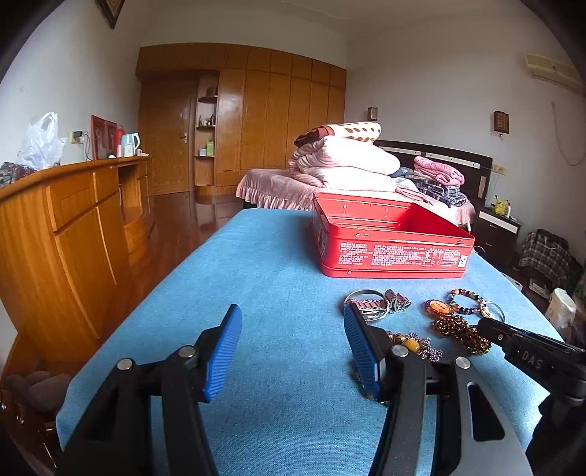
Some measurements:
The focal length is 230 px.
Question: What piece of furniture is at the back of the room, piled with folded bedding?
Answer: It is a bed.

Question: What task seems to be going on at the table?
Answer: The gripper seems to be picking up bracelets and other jewellery, perhaps to put them in the container.

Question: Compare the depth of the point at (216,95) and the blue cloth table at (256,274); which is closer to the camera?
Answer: The blue cloth table at (256,274).

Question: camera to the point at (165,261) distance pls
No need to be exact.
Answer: 53 inches.

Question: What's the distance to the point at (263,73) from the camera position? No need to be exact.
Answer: 107 inches.

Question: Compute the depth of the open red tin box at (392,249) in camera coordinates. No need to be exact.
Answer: 10 inches.

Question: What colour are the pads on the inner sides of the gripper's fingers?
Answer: Blue

